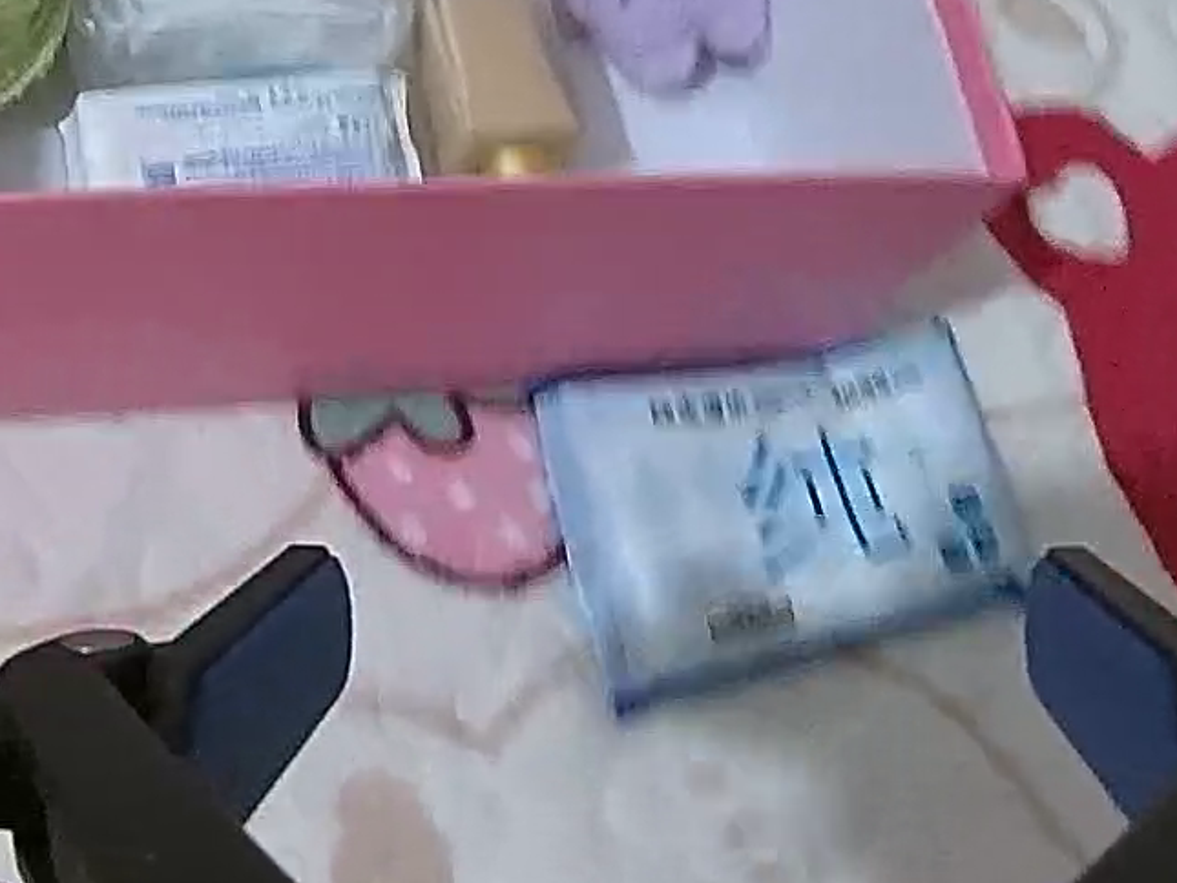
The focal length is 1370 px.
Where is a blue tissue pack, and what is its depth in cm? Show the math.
Position in the image: (783, 511)
Edges: (751, 367), (822, 658)
Size in the image = √((822 − 751)² + (658 − 367)²) = 300 px
True size ≈ 7.8 cm
Distance = focal length × true size ÷ size in the image = 1370 × 7.8 ÷ 300 = 35.6 cm
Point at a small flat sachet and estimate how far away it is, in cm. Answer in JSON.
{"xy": [239, 132], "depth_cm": 32.7}
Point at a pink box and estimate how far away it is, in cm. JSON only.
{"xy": [294, 294], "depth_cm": 26.7}
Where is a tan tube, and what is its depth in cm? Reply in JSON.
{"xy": [491, 66], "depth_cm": 35.1}
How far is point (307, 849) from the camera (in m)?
0.274
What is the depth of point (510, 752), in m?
0.301
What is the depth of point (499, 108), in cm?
34.5
